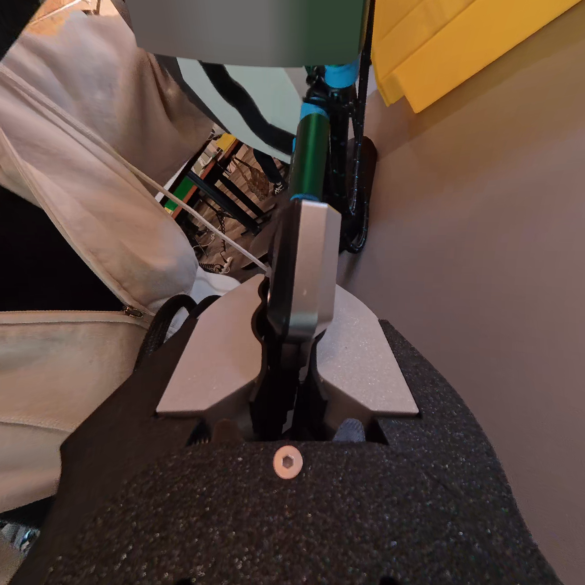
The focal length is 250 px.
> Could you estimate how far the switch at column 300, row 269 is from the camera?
6.6cm
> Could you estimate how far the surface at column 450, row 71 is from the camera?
22.3cm
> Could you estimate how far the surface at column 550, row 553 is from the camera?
7.3cm
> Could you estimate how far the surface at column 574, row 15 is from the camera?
17.9cm
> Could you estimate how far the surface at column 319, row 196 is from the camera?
7.7cm
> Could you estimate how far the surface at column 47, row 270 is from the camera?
20.4cm
